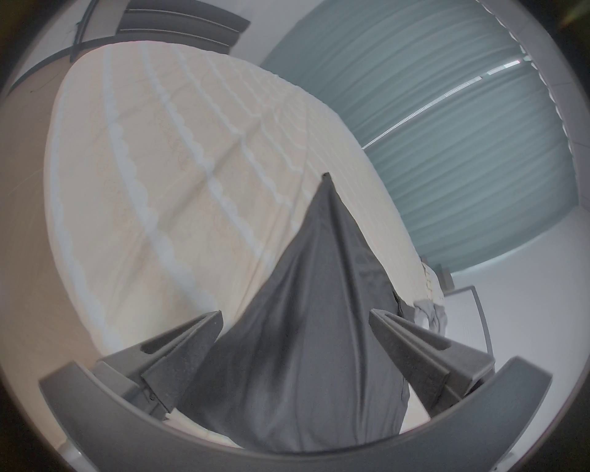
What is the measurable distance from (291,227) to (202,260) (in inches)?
4.71

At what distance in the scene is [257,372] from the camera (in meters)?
0.11

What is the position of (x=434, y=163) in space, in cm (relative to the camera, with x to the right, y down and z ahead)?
(124.6, -64.9, 104.7)

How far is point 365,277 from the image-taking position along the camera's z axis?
0.980ft

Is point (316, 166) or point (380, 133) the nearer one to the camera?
point (316, 166)

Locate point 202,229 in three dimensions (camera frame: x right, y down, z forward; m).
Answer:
(-0.083, -0.006, 0.133)

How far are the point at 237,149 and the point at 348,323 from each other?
293 mm

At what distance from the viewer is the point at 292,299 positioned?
0.16 metres

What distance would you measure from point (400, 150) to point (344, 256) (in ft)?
4.85

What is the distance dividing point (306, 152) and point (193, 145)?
0.775 ft

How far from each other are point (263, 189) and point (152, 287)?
16.2 centimetres

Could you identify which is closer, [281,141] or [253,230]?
[253,230]

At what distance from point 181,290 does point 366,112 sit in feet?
5.66

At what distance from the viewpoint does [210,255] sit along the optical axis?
13.0 cm

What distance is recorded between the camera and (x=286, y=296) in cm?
15.9

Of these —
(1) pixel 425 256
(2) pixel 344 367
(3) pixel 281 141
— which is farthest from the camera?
(1) pixel 425 256

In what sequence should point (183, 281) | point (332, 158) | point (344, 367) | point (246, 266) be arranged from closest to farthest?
1. point (183, 281)
2. point (246, 266)
3. point (344, 367)
4. point (332, 158)

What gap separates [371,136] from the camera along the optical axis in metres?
1.23

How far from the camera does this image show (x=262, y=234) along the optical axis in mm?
177

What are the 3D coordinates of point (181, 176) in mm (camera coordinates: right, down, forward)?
(-109, -58, 129)

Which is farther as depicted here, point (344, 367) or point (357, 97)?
point (357, 97)

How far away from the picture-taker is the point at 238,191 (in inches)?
6.81

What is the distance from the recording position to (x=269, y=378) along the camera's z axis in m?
0.11
